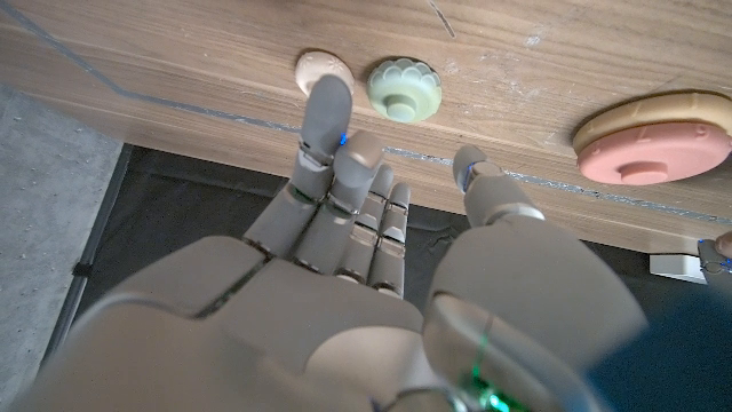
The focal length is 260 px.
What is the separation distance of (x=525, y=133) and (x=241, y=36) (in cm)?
26.8

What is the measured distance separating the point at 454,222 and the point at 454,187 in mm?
178

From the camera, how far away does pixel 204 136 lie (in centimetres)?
43.5

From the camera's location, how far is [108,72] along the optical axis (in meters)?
0.297

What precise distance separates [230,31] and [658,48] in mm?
289

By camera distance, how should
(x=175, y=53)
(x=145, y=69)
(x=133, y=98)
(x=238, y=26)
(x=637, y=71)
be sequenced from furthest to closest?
(x=133, y=98) → (x=145, y=69) → (x=175, y=53) → (x=238, y=26) → (x=637, y=71)

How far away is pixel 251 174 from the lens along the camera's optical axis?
578 millimetres

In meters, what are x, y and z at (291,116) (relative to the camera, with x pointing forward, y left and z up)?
(0.310, 0.096, 0.111)

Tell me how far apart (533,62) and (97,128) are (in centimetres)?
73.3

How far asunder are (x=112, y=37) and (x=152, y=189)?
1.406 ft

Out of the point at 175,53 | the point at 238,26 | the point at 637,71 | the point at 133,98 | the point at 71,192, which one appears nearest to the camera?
the point at 637,71

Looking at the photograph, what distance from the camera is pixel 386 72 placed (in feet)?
0.641

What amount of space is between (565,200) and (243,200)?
0.616 m

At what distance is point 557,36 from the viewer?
0.155 meters

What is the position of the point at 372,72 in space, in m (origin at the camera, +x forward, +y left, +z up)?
(0.208, -0.002, 0.107)

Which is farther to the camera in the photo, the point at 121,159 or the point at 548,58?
the point at 121,159

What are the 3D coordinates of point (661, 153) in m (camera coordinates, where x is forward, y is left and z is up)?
(0.188, -0.214, 0.041)

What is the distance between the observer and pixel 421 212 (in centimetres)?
59.7

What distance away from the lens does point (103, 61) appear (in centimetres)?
27.6

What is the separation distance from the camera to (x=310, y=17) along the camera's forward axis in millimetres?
177

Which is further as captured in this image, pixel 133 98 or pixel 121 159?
pixel 121 159

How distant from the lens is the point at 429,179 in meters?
0.425
